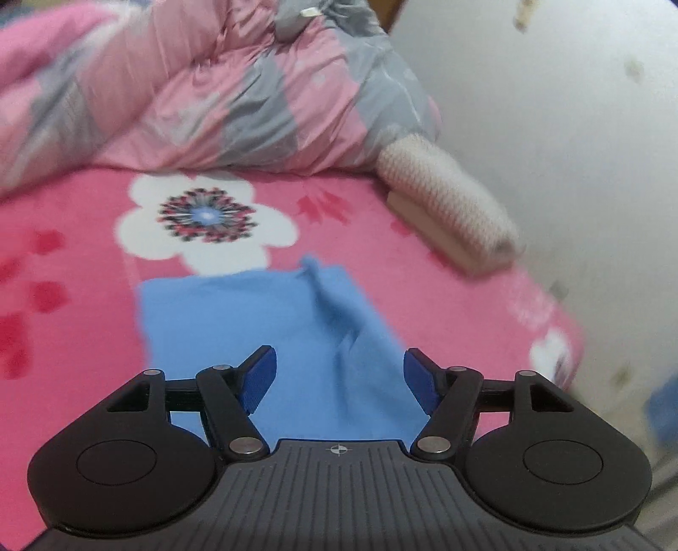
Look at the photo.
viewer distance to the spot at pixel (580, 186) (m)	0.979
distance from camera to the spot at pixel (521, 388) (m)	0.080
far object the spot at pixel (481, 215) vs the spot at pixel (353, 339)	spot at pixel (481, 215)
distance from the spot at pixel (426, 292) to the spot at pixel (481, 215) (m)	0.163
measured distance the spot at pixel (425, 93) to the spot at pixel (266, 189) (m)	0.487
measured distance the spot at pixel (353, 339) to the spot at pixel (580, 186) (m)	1.250
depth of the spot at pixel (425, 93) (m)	0.666
